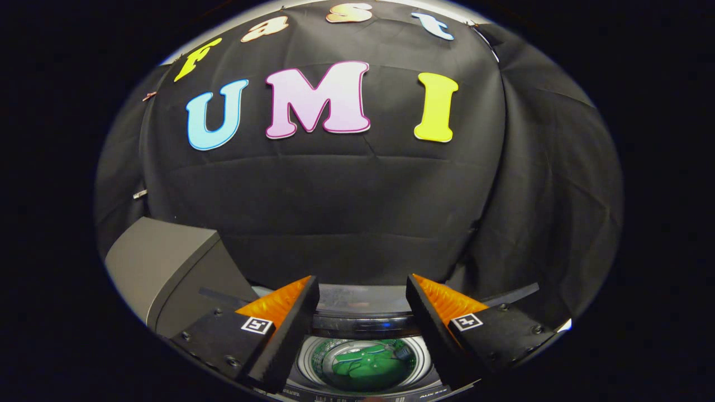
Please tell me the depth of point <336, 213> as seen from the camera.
About 691 mm.
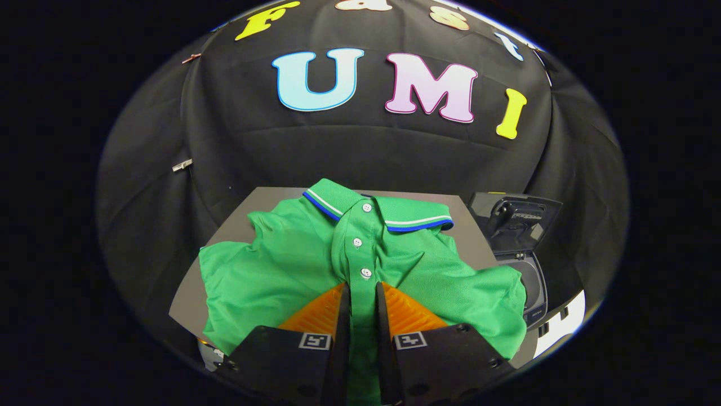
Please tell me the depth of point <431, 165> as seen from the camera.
About 736 mm.
